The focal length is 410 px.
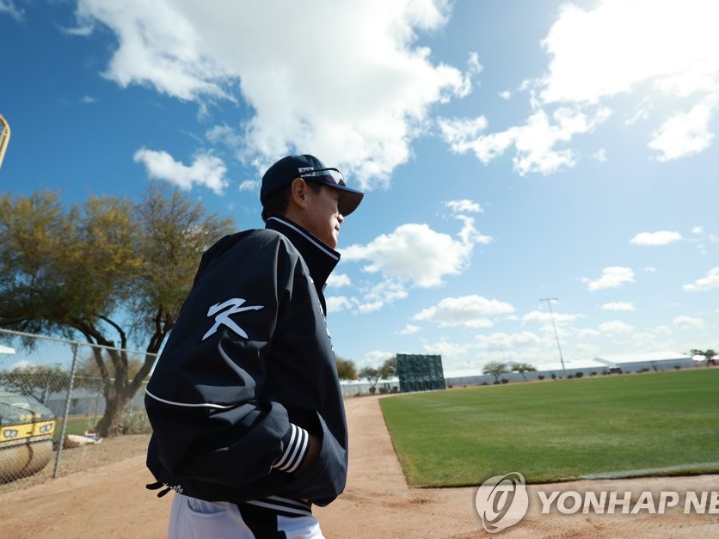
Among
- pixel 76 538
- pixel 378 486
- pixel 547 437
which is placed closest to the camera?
pixel 76 538

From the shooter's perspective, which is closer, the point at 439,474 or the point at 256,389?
the point at 256,389

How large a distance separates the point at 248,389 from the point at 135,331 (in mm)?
20056

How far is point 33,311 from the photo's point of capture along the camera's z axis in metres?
15.3

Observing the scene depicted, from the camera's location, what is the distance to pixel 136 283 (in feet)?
55.6

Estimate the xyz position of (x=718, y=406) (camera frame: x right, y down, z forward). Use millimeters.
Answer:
(10491, 3991, 12298)

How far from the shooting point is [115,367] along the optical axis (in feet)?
50.0

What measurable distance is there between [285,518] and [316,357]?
480mm

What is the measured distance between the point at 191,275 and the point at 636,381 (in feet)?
124

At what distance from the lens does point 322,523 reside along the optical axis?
4.91 meters

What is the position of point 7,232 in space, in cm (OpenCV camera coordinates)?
(-1217, -128, 1420)

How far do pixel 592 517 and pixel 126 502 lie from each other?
628cm

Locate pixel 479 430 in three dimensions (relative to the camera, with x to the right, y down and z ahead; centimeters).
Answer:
(324, 435, 1134)

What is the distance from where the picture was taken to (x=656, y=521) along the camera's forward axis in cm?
403

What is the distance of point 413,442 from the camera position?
10.5m

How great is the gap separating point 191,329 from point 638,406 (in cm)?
1683

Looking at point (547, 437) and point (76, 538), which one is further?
point (547, 437)

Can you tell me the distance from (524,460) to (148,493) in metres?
6.18

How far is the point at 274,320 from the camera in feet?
3.87

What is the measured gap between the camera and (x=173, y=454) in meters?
1.00

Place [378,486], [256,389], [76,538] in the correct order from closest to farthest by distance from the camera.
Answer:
[256,389]
[76,538]
[378,486]

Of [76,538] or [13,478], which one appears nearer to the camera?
[76,538]

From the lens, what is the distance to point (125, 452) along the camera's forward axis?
11977mm
